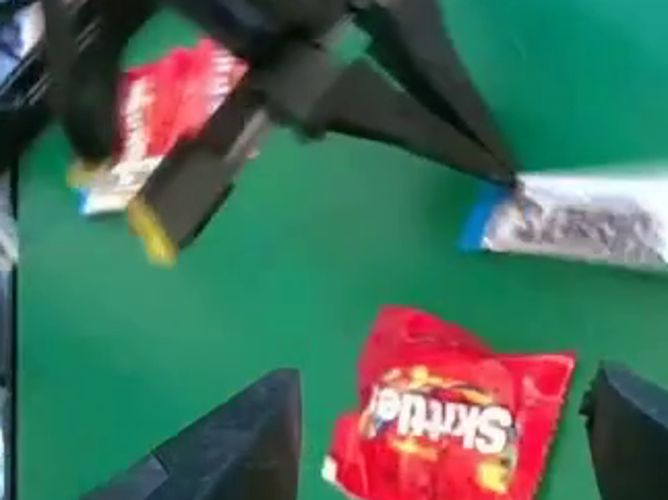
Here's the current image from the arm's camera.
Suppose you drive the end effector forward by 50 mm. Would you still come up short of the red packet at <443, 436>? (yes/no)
yes
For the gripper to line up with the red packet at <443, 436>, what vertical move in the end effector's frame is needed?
down 71 mm
